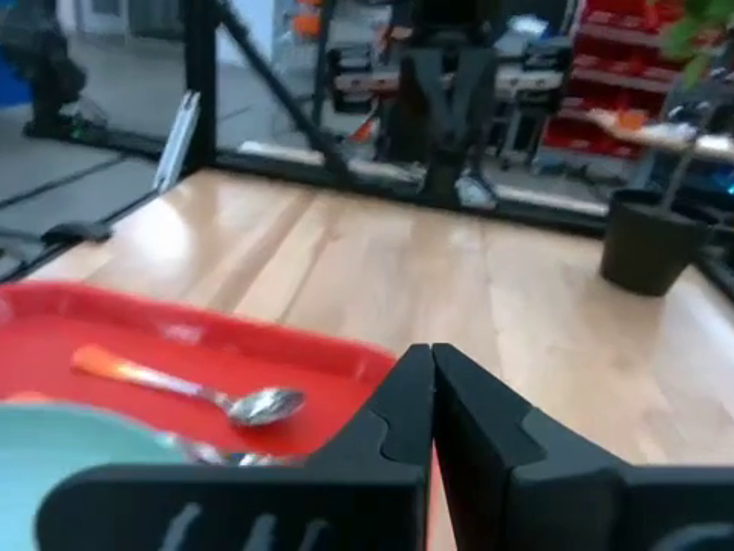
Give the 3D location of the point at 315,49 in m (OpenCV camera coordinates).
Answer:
(-0.259, -1.144, 2.531)

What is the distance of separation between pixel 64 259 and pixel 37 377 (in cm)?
17.2

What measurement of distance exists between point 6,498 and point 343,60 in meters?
0.343

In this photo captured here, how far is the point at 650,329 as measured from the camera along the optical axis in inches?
19.08

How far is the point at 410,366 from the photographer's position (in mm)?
92

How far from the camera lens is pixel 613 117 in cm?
238.6

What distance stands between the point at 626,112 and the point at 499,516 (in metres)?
2.845

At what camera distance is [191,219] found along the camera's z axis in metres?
0.575

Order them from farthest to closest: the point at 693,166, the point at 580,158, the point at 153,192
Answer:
the point at 580,158 > the point at 693,166 > the point at 153,192

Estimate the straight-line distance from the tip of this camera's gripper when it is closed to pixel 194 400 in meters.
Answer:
0.260

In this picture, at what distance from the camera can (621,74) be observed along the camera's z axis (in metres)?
3.706

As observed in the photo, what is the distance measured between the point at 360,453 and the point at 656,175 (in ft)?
11.303

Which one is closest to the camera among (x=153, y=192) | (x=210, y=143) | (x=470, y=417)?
(x=470, y=417)

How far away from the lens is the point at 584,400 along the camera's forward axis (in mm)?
375

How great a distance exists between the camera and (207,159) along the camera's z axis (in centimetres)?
72.3

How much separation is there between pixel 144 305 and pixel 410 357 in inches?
13.21

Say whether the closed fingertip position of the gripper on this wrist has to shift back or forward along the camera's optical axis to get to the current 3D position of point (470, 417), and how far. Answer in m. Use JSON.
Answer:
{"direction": "back", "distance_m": 0.036}

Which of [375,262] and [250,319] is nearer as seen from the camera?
[250,319]

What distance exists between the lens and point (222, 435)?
30.4cm

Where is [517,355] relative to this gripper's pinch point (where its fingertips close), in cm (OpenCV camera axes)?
(11.4, 4.8, 30.8)

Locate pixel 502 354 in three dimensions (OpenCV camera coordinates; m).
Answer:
(0.114, 0.067, 0.417)

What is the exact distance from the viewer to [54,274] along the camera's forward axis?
43.8 cm

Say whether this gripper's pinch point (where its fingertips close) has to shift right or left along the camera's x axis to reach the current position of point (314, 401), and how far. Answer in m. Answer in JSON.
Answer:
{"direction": "left", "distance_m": 0.049}

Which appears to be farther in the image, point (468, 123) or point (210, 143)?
point (210, 143)

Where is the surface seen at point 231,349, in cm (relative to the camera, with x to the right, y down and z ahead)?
(-10.1, 5.6, 37.4)

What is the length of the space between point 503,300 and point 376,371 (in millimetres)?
194

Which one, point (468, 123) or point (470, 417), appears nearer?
point (470, 417)
